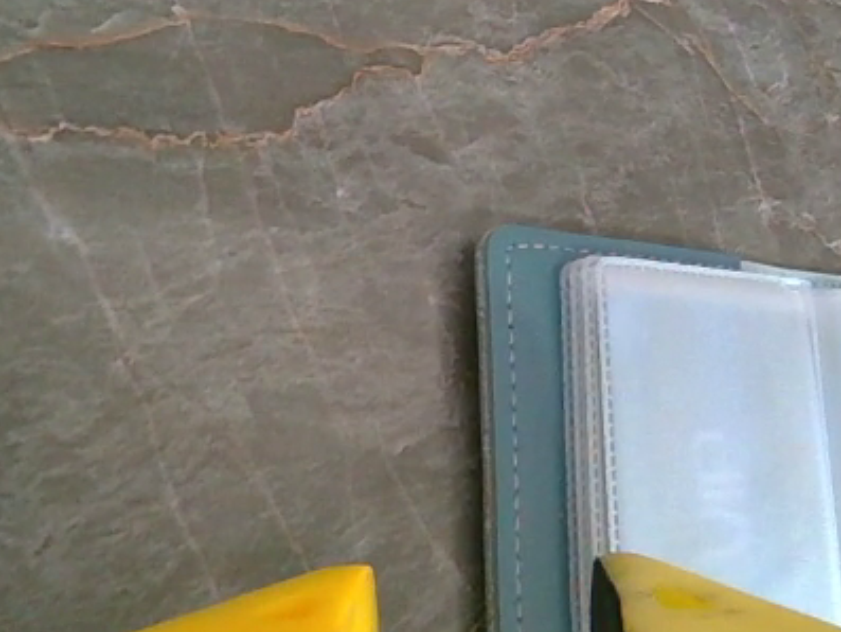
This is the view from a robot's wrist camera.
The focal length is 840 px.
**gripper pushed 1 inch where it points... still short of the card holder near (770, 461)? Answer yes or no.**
yes

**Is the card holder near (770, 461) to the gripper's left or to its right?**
To bring the tool in line with the card holder near (770, 461), nudge it right.

